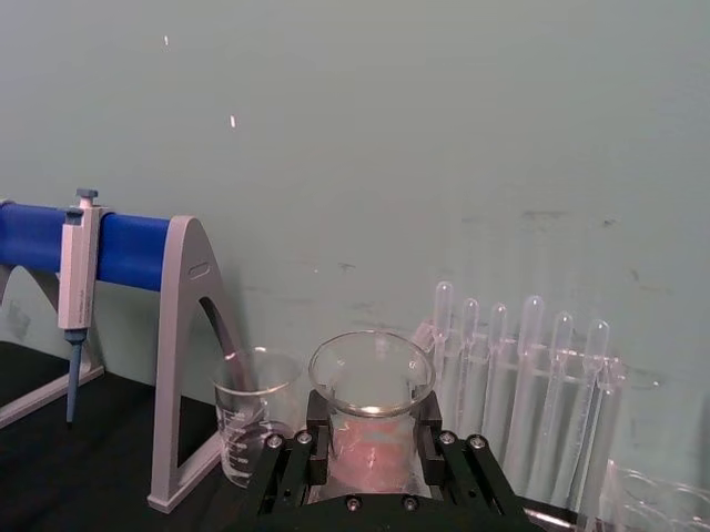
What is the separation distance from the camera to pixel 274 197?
0.46 m

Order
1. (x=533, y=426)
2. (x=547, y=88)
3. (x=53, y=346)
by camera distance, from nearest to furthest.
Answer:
(x=547, y=88), (x=533, y=426), (x=53, y=346)

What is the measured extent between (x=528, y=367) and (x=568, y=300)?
71mm

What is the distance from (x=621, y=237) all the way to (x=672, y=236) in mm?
33

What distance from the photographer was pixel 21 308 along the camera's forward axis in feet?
2.34

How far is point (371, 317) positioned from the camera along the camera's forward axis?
449 millimetres

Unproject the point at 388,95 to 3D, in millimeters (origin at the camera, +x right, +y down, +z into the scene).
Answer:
(32, -149, 381)

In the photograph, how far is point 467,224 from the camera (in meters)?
0.38

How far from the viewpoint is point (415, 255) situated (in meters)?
0.41

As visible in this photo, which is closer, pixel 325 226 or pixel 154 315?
pixel 325 226

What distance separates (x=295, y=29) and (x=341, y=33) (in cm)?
4.7

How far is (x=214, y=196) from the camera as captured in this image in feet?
1.60

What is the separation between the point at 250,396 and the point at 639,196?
0.36 metres

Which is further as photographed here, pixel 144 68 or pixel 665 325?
pixel 144 68

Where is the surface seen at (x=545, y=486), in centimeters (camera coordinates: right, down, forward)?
(18.6, 21.2, 41.8)

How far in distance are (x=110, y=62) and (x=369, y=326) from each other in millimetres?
421

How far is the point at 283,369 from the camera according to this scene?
470mm

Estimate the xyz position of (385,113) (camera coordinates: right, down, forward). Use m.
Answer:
(0.029, -0.135, 0.386)

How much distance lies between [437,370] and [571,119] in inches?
9.80

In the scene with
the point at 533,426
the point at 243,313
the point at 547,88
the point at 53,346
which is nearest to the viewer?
the point at 547,88

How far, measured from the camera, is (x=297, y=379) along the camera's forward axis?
0.43 meters

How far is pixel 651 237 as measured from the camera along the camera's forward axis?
1.082 feet

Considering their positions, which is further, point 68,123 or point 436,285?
point 68,123
